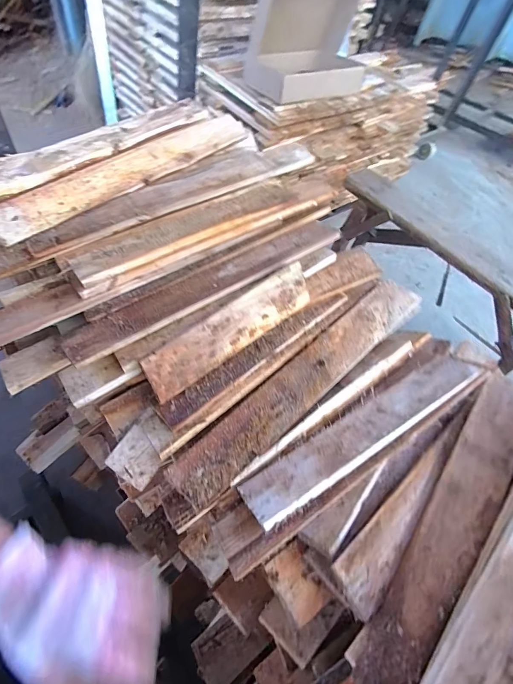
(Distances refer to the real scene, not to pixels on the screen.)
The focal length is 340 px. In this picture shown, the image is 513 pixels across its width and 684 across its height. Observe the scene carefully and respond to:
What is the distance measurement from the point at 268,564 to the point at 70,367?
0.385m

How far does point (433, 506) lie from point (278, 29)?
149.6cm

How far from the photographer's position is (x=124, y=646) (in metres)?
0.306

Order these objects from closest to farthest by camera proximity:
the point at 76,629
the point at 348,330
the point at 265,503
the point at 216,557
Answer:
1. the point at 76,629
2. the point at 265,503
3. the point at 216,557
4. the point at 348,330

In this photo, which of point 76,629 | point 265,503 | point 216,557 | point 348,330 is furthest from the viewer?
point 348,330

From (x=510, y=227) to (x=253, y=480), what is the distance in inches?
97.61

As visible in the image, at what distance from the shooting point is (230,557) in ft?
1.389

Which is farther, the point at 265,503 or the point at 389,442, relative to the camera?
the point at 389,442

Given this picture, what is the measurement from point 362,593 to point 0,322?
58.9 cm

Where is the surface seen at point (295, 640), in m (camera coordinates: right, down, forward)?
(0.046, 0.375, 0.449)

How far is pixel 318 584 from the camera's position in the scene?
1.421 ft

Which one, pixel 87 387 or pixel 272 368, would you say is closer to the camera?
pixel 87 387

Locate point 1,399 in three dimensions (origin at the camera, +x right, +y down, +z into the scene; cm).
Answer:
(-93.0, 20.7, 117.0)

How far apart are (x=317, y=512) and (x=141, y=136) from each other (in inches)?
27.55

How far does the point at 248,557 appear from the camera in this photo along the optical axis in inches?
16.47

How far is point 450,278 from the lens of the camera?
5.843 feet

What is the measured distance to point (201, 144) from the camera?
65.4 centimetres

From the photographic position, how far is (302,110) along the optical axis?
123.2 centimetres

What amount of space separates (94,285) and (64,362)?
125 millimetres

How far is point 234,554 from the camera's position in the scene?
42.4 centimetres

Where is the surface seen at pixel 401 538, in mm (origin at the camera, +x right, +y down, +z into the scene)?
(179, 248, 461)

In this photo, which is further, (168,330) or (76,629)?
(168,330)

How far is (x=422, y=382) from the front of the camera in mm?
585
